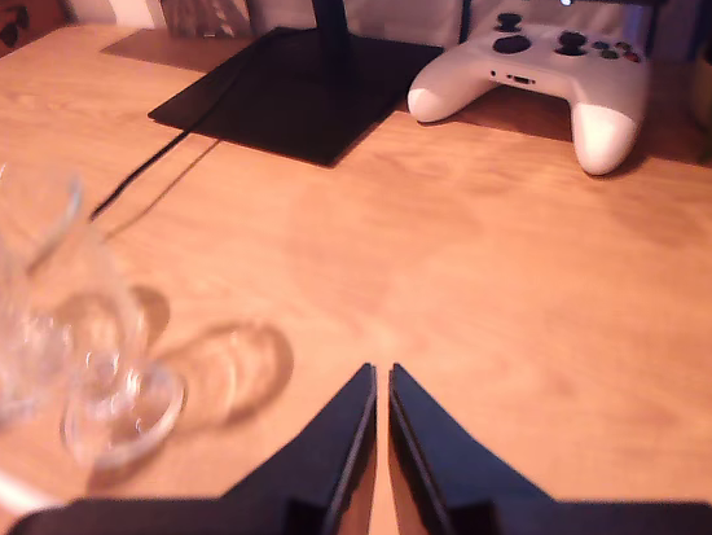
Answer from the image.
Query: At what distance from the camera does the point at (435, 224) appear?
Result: 0.338 m.
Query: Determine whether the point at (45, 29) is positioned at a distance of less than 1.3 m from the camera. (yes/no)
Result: Yes.
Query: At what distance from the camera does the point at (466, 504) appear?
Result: 0.073 m.
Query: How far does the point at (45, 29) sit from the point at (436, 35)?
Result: 0.462 m.
